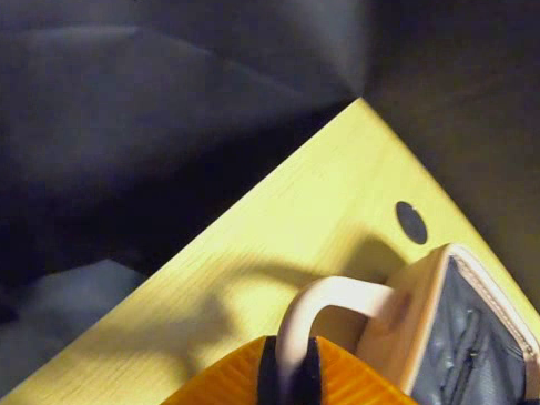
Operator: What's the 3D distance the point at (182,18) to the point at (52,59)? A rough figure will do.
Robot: approx. 0.13 metres
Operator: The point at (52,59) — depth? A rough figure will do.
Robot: approx. 0.25 metres
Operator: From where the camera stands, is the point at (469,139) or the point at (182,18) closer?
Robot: the point at (182,18)
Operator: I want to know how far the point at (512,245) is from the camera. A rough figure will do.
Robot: approx. 0.40 metres
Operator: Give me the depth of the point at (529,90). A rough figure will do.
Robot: approx. 0.26 metres
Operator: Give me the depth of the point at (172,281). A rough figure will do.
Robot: approx. 0.19 metres
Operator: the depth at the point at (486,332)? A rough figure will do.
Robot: approx. 0.24 metres
